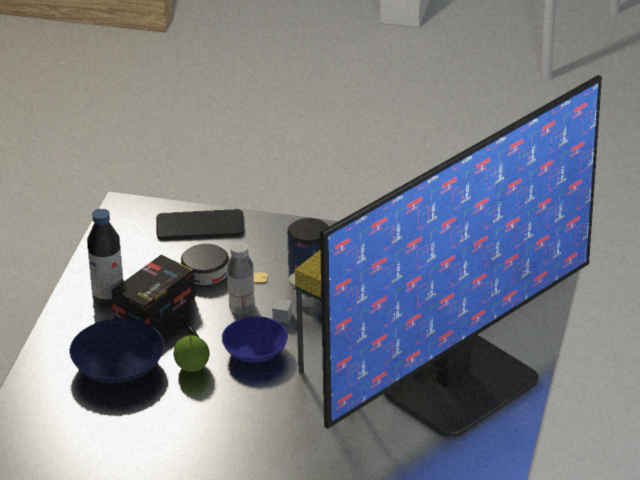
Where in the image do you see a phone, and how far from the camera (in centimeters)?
(199, 224), 403.9 centimeters

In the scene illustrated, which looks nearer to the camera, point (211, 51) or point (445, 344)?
point (445, 344)

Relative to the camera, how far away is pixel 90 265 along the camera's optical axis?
150.72 inches

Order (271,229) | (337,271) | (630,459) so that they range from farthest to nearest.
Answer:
(630,459) > (271,229) > (337,271)

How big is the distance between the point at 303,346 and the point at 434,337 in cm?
30.2

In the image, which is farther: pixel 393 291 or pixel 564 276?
pixel 564 276

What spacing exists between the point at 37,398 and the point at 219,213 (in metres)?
0.575

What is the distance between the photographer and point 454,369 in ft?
11.976

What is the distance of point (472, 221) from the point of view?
3483 mm

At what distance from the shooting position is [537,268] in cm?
367.4

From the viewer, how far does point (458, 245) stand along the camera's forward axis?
348.5cm

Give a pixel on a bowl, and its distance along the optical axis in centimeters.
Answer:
[254, 339], 377.8 centimeters

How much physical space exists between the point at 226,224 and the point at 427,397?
59.8cm

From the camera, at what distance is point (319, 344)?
12.370 feet

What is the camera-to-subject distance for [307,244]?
3.824 m

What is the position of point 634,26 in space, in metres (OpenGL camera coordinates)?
(0.824, 0.559, -5.860)

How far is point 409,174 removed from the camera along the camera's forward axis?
5331 mm

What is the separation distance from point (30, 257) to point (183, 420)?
155.5 centimetres

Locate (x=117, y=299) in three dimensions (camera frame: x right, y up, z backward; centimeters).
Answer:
(-34.4, -10.1, -379.8)
